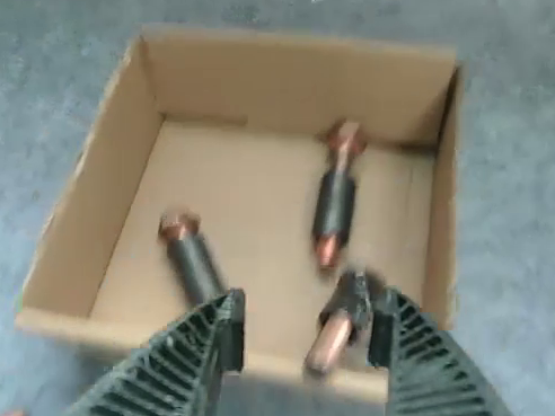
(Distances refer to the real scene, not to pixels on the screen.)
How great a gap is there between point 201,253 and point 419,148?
0.399 feet

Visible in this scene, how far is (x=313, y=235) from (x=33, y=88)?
0.197 meters

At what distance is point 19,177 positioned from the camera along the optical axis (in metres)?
0.278

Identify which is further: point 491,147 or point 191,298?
point 491,147

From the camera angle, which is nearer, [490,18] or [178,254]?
[178,254]

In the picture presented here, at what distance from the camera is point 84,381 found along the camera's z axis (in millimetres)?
224

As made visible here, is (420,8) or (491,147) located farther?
(420,8)

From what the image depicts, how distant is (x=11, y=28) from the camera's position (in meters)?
0.334

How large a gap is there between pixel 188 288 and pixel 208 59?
0.110 metres

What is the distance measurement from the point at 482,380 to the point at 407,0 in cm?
27.6

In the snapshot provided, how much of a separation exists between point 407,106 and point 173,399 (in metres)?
0.187

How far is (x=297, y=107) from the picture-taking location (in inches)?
9.98

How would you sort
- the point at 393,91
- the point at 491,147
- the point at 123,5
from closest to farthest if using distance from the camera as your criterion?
the point at 393,91, the point at 491,147, the point at 123,5

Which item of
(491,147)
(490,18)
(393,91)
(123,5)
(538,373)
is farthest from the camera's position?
(123,5)

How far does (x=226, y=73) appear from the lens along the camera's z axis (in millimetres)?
250

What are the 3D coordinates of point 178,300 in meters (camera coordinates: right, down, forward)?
(-0.045, 0.042, 0.234)

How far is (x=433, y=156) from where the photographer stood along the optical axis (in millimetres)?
254

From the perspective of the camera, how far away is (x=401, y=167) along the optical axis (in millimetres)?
254

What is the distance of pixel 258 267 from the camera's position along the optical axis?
0.779ft

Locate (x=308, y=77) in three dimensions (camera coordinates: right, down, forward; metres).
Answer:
(0.015, -0.062, 0.240)

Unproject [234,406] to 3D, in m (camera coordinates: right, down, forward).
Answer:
(-0.018, 0.082, 0.213)

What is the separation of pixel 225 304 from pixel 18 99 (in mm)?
251

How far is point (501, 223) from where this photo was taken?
0.776 feet
